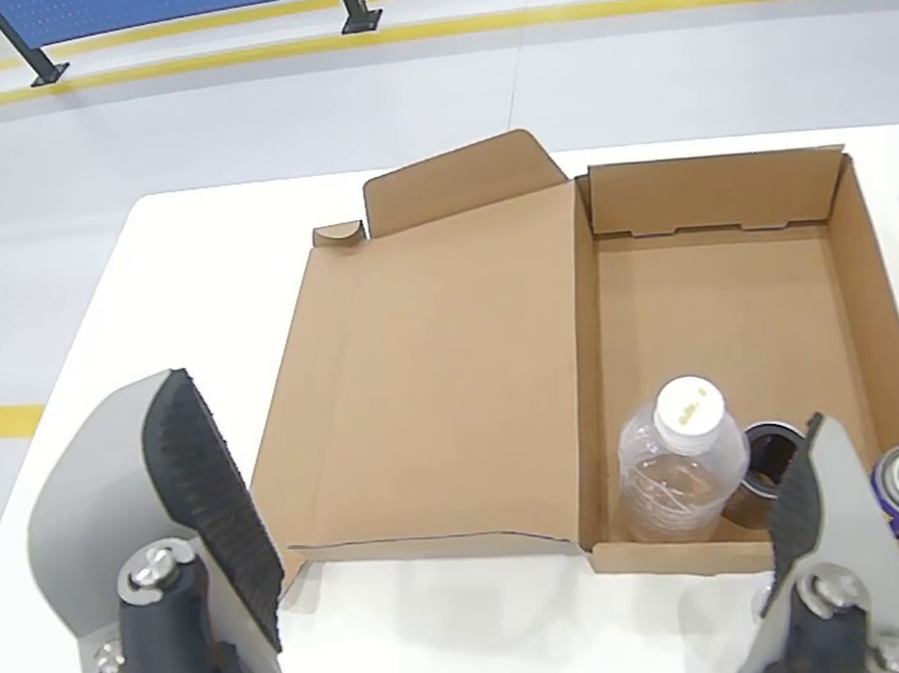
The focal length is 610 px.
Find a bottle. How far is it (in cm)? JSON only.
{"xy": [685, 453], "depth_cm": 28.1}
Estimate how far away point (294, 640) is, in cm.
43.7
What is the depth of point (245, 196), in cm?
65.5
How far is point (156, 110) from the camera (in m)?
2.193
